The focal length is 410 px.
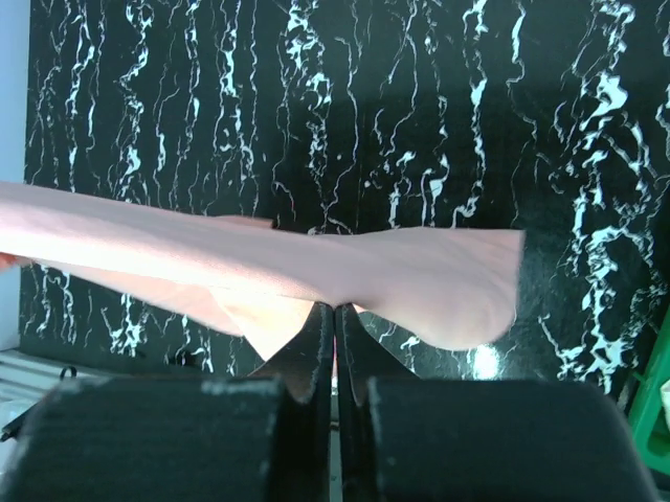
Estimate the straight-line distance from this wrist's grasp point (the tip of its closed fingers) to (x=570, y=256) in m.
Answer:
0.354

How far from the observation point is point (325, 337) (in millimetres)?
107

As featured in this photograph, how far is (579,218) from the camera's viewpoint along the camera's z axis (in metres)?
0.410

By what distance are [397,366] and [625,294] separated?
410 millimetres

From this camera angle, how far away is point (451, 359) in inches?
17.81

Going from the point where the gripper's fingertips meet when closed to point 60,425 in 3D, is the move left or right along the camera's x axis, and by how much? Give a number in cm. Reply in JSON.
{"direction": "left", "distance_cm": 2.0}

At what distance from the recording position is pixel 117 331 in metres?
0.614

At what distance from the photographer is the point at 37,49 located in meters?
0.670

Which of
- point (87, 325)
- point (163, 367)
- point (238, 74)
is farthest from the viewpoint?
point (87, 325)

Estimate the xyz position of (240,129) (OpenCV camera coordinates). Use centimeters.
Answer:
(-13.1, -16.7, 54.1)

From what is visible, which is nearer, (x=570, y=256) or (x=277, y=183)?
(x=570, y=256)

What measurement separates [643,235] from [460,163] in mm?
190

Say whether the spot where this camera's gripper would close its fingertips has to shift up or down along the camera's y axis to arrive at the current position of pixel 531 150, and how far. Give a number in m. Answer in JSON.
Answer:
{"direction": "up", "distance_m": 0.129}

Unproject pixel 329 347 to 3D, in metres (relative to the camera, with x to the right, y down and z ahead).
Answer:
(-0.002, 0.023, 0.101)

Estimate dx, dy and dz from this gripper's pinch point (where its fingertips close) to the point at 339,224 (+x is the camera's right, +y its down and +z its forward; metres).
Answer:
(0.002, -0.057, 0.346)

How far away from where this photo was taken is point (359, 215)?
487mm

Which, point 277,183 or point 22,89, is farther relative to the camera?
point 22,89

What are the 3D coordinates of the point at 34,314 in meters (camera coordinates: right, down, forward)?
(-0.509, 0.098, 0.676)

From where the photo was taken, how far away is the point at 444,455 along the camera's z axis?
0.100 feet

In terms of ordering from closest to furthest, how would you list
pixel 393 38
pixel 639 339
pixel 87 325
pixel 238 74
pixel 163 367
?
pixel 639 339 → pixel 393 38 → pixel 238 74 → pixel 163 367 → pixel 87 325

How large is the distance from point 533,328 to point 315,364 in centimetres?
39.9

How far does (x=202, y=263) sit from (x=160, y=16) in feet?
1.914

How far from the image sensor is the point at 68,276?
64.9cm

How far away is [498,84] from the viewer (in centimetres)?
43.5

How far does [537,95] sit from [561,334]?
9.75 inches

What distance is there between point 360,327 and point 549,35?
1.461 feet

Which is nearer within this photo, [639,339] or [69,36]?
[639,339]
